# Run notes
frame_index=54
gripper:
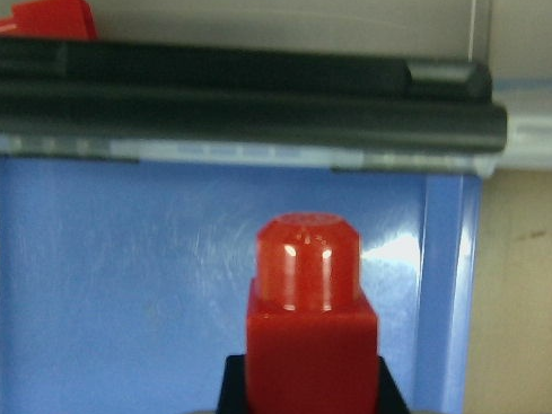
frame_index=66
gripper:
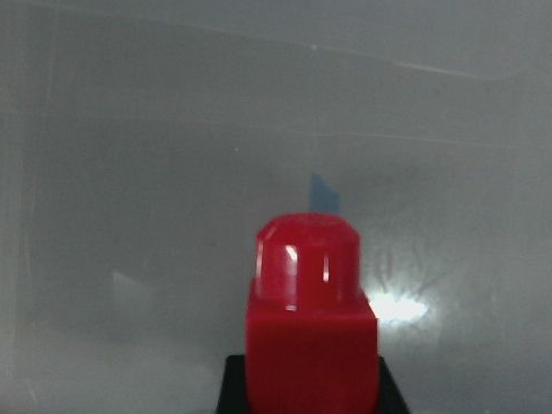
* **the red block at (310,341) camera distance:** 12.9 cm.
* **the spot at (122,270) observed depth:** 16.3 cm.
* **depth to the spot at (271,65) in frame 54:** 17.2 cm.
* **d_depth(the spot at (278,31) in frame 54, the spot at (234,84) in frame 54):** 16.1 cm.
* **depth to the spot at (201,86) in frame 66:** 15.9 cm.
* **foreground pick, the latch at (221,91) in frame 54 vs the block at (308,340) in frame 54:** The block.
